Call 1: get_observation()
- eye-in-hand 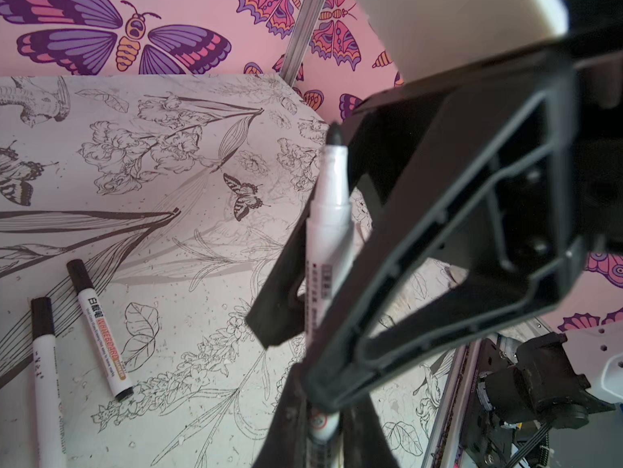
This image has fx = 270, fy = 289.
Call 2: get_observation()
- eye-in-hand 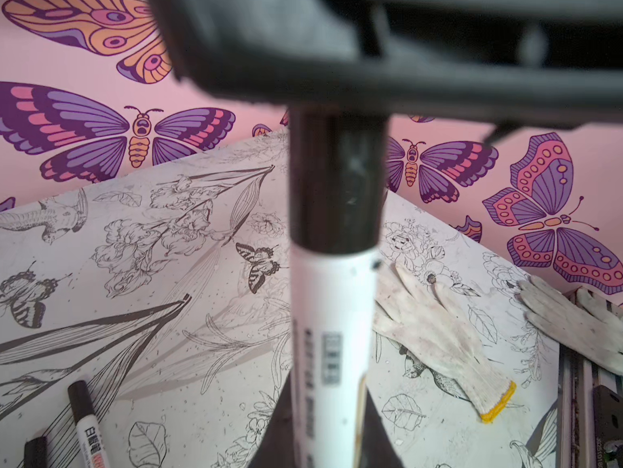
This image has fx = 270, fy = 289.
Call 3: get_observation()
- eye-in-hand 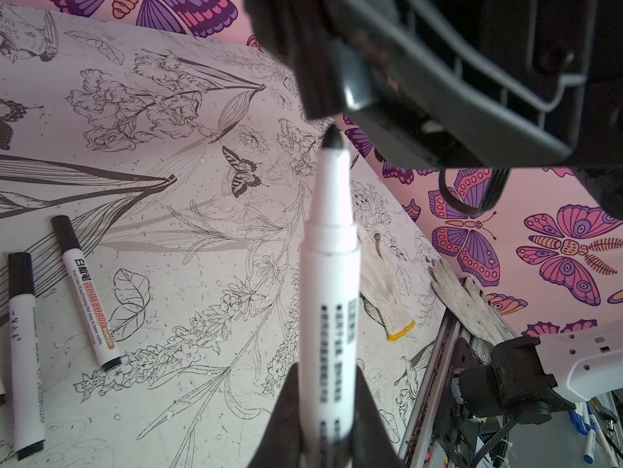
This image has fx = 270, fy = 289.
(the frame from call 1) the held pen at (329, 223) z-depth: 7 cm.
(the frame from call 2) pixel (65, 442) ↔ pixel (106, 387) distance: 4 cm.
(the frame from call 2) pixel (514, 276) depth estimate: 49 cm.
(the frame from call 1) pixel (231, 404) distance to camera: 28 cm.
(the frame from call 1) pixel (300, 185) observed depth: 52 cm.
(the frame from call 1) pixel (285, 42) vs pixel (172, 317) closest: Pixel (172, 317).
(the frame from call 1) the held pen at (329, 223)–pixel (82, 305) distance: 30 cm.
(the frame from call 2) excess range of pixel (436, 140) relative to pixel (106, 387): 28 cm.
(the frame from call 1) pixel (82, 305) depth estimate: 27 cm.
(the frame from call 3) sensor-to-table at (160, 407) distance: 24 cm.
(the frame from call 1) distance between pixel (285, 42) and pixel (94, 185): 58 cm.
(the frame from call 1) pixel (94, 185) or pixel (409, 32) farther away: Pixel (94, 185).
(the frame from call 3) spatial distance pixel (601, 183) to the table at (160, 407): 34 cm.
